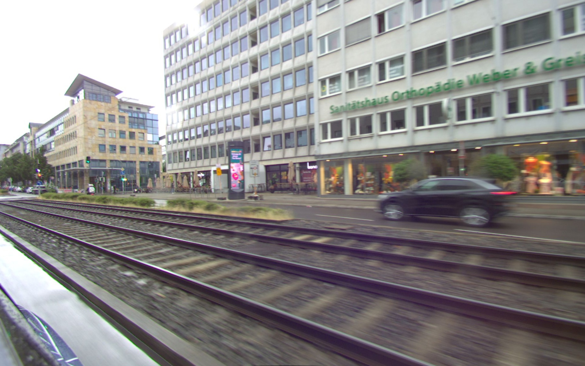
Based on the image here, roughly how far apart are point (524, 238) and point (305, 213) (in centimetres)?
923

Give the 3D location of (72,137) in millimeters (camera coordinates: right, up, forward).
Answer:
(-49654, 9866, 69972)

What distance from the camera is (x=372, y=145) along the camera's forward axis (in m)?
20.8

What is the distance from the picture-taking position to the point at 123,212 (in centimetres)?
1724

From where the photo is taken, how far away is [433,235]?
7706 mm

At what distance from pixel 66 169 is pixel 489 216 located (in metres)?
87.5

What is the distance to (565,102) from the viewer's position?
14.4m

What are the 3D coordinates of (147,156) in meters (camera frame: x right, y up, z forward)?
(-34.00, 5.99, 73.50)

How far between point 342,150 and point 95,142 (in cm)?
6271

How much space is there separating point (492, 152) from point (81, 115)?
243 ft

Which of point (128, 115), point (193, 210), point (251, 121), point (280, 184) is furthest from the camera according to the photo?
point (128, 115)

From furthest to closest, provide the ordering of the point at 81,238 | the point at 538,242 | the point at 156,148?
1. the point at 156,148
2. the point at 81,238
3. the point at 538,242

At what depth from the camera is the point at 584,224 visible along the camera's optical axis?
31.9ft

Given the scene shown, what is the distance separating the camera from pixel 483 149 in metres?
17.4

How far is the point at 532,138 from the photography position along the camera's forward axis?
15.0 meters

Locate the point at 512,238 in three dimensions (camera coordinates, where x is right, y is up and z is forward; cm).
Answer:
(562, -137, 763)

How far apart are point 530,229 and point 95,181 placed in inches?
2832

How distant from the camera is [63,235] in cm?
996

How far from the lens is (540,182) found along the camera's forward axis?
15.2 metres

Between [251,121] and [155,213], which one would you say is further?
[251,121]

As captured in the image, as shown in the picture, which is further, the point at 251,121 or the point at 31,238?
the point at 251,121

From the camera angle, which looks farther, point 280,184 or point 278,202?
point 280,184

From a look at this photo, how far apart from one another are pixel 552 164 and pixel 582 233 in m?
8.91
